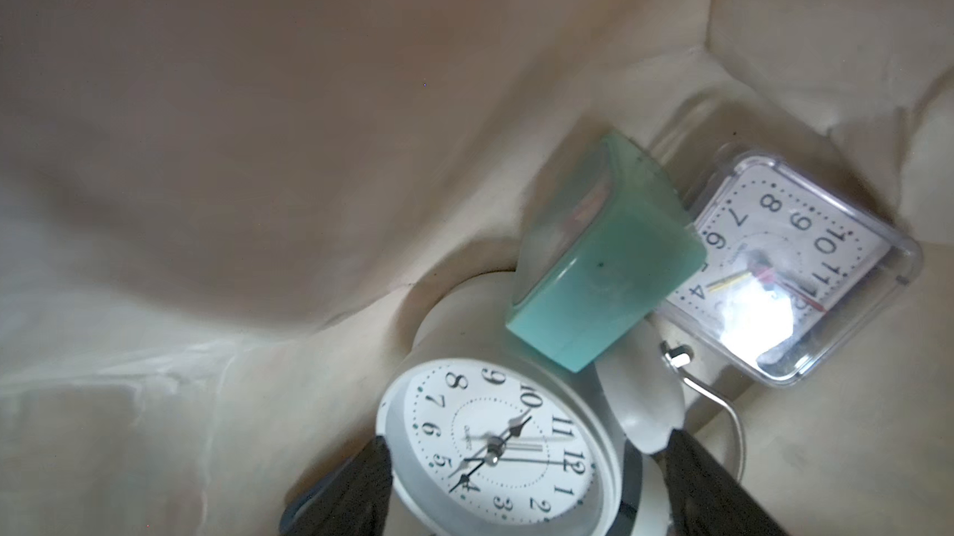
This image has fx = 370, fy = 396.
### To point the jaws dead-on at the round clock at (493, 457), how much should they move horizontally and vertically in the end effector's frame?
Left 0.014 metres, down 0.064 metres

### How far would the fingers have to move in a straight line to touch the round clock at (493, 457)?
Roughly 0.081 metres

